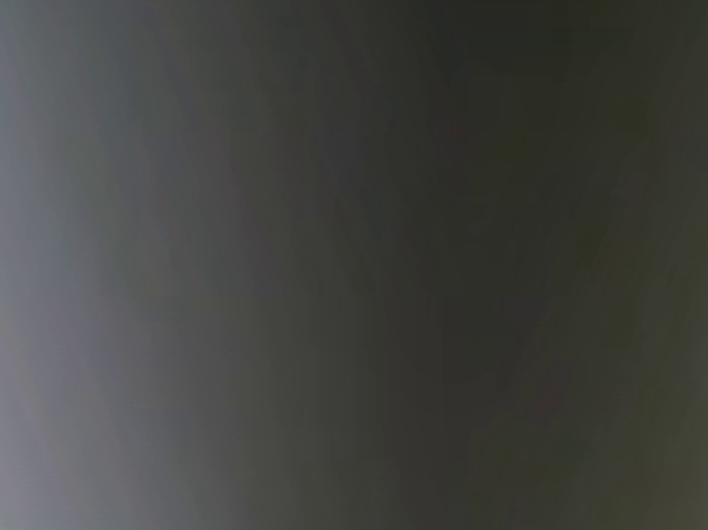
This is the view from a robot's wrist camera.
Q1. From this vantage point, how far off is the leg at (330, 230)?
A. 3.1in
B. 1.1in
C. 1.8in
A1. C

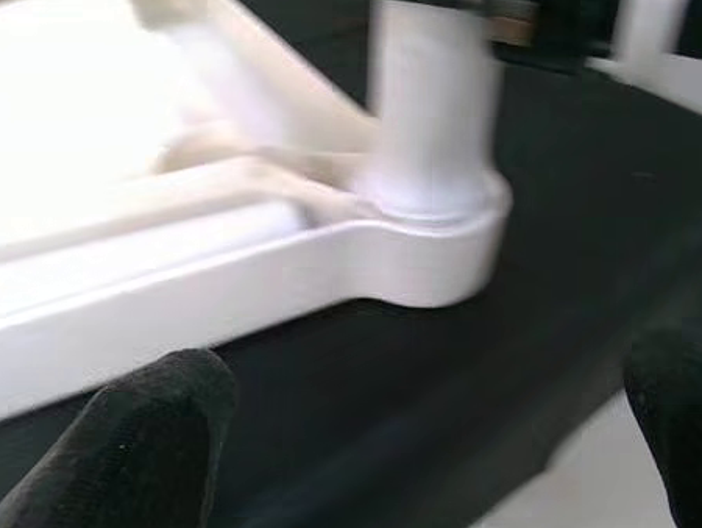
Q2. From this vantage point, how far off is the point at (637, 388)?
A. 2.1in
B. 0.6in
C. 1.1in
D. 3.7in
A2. D

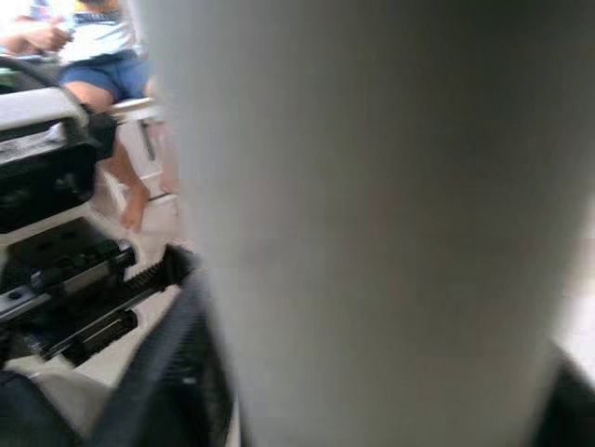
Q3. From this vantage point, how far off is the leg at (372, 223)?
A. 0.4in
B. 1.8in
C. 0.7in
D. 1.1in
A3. B

